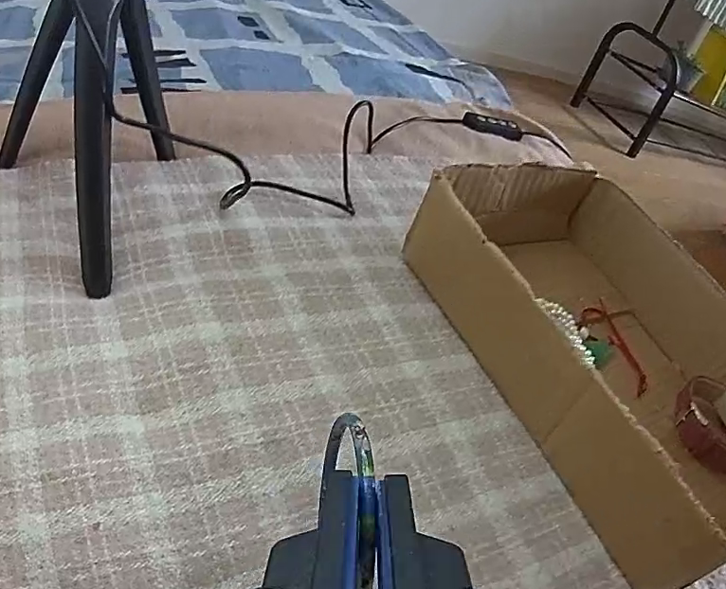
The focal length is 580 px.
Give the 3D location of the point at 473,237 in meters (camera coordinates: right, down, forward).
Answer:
(0.056, -0.029, 0.291)

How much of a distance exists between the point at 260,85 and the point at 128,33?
0.844 ft

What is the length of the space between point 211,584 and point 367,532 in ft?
0.383

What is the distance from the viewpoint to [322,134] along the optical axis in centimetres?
45.2

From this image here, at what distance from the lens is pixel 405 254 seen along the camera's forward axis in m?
0.355

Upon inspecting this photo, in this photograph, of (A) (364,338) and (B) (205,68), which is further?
(B) (205,68)

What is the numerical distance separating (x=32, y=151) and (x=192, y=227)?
13.6 cm

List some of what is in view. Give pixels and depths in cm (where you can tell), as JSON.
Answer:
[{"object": "thin dark bangle", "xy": [344, 434]}, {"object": "black tripod", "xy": [96, 124], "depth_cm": 25.4}, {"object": "watch", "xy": [718, 422]}, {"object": "open cardboard box", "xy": [560, 408], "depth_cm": 26.0}]

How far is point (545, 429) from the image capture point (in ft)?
0.892

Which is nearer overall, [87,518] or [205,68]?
[87,518]

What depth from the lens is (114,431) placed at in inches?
8.67

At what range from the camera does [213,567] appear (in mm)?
193

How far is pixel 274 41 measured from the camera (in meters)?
0.646

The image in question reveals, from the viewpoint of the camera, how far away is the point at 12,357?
22.8 centimetres

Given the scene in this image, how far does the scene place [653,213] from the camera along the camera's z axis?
4.659 feet

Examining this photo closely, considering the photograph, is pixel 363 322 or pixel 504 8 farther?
pixel 504 8

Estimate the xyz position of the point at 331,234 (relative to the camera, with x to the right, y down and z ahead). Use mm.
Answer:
(-19, -37, 360)

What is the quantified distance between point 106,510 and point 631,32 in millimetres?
2096
